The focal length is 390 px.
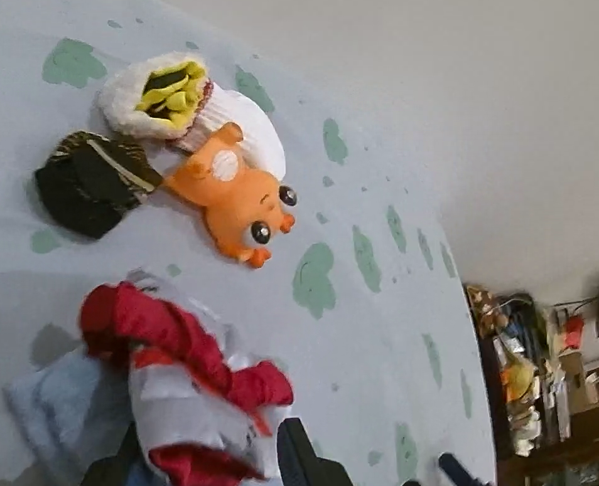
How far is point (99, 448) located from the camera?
10.3cm

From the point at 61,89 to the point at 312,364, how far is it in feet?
0.786

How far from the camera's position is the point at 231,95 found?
0.245 metres

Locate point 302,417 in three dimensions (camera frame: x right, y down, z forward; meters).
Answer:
(0.005, 0.102, 0.212)

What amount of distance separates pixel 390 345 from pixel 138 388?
29.1 cm

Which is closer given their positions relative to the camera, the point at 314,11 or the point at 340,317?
the point at 340,317

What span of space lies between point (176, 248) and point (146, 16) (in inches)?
9.89

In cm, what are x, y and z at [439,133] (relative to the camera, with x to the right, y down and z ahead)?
(21.9, -17.4, 55.2)

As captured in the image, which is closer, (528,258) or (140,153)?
(140,153)

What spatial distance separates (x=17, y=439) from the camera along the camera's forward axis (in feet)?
0.325

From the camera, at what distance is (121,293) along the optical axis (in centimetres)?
10.2

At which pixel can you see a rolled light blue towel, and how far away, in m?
(78, 405), 0.104 m

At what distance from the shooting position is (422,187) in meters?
0.663

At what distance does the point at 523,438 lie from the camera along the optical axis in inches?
34.08

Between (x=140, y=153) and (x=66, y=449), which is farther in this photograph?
(x=140, y=153)

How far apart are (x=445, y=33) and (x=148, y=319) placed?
18.42 inches

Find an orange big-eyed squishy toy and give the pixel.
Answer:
[242,204]

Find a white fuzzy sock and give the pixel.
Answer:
(223, 116)

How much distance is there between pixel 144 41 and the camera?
10.96 inches

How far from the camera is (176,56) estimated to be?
0.201 metres
